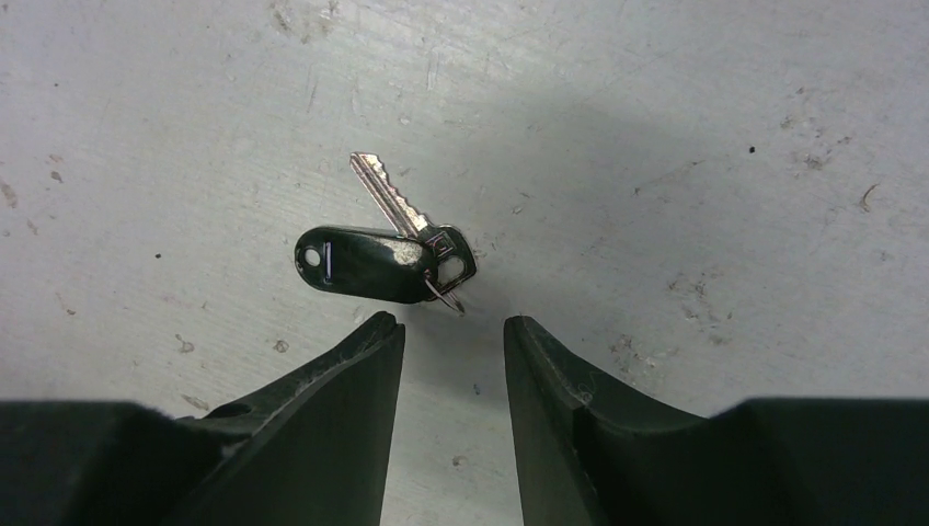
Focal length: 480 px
Moving forward 0.4 inches along where it's aimed, does the hand stay short of the small silver key located at column 443, row 238?
Answer:
yes
What's the approach distance from the fingertips to the silver blade located at column 404, row 216?
Answer:
1.1 inches
Give the horizontal offset in the image from the fingertips to the small silver key located at column 443, row 238.
Answer:
left by 0.1 inches
